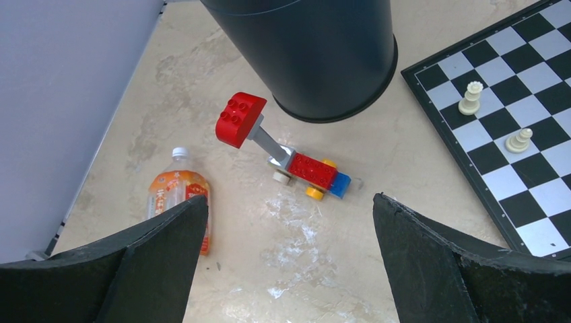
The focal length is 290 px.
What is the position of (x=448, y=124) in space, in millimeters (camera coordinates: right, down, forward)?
(219, -57, 403)

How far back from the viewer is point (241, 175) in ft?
1.73

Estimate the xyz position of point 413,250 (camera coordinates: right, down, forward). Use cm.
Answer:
(4.3, 2.9, 10.1)

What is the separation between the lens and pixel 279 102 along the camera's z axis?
53.7 cm

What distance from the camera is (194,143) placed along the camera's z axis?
592 millimetres

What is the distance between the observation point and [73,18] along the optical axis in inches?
25.52

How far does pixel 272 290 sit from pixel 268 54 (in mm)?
338

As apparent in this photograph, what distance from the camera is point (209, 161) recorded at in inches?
22.19

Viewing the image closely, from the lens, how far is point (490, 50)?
0.41 metres

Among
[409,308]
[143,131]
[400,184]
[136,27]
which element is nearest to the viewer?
[409,308]

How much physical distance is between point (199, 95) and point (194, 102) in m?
0.02

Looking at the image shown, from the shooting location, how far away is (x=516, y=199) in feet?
1.14

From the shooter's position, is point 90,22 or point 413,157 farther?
point 90,22

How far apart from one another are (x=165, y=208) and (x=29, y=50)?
46.9cm

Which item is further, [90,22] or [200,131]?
[90,22]

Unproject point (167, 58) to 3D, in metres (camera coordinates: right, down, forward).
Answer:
(-0.301, -0.260, 0.708)

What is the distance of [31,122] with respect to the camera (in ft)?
2.03

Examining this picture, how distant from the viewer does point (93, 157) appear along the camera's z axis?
744 millimetres

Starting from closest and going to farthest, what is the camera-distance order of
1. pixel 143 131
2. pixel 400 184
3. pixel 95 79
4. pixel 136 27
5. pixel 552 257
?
pixel 552 257, pixel 400 184, pixel 143 131, pixel 95 79, pixel 136 27

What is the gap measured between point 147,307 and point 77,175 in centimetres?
80.0

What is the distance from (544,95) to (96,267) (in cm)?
49.1

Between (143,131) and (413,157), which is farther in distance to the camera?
(143,131)

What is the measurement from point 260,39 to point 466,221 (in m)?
0.34
